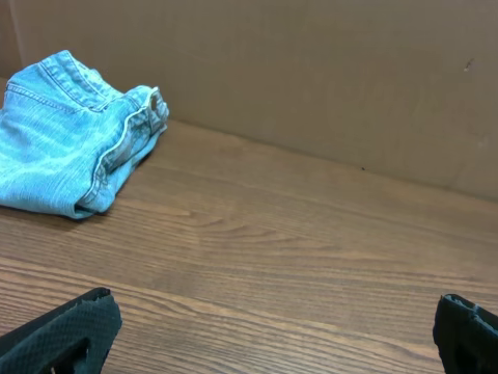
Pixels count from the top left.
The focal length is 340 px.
**Question:** In this wrist-cam shot, is the sky-blue garment located at (44,157) on the left or the right side of the fingers?
**Answer:** Left.

**Question:** remaining TCP advance to the sky-blue garment located at (44,157)?
**Answer:** 27.3 cm.

